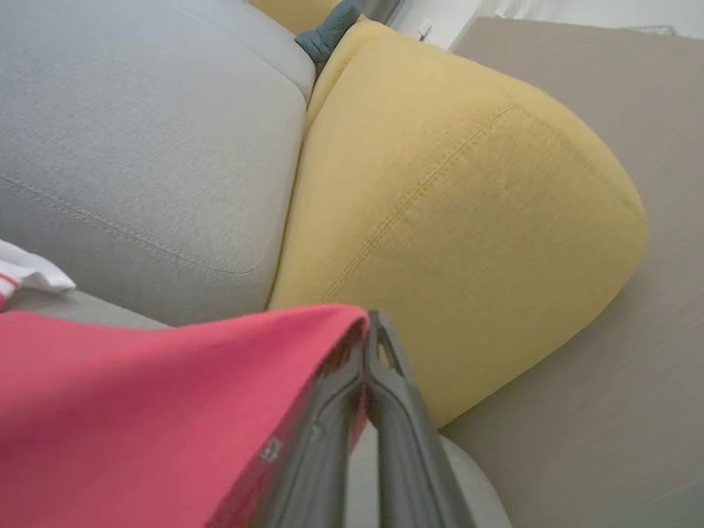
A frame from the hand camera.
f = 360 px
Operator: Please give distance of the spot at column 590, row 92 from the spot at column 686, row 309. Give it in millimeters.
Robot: Around 461 mm, point to point.
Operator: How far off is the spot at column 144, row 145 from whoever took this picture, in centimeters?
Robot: Somewhere near 46.0 cm.
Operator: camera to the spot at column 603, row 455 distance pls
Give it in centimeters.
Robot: 36.1 cm or so.
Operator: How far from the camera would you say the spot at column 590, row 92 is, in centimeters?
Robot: About 65.0 cm.
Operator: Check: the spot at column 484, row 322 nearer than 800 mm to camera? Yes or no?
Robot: Yes
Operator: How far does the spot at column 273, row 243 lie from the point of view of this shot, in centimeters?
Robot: 53.0 cm from the camera.
